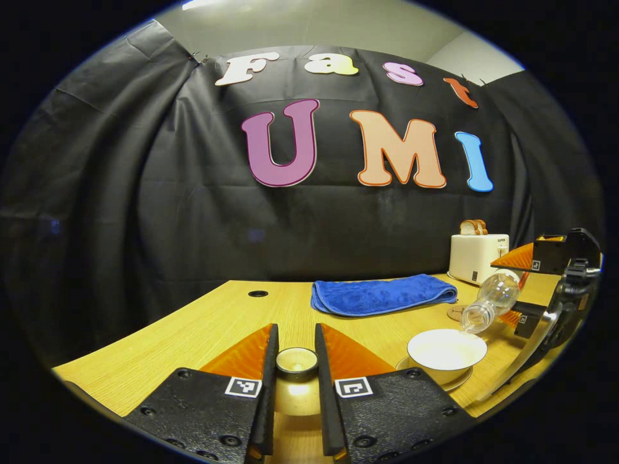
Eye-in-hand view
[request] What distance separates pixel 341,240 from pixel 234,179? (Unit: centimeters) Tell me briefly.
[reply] Estimated: 42.6 cm.
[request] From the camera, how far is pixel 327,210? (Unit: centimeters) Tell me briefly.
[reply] About 65.0 cm.
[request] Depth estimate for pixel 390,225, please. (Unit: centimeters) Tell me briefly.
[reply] 63.2 cm from the camera.
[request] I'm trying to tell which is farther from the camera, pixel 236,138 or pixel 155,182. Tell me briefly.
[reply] That's pixel 236,138.
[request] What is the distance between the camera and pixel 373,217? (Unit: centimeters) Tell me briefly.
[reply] The camera is 63.5 cm from pixel 373,217.
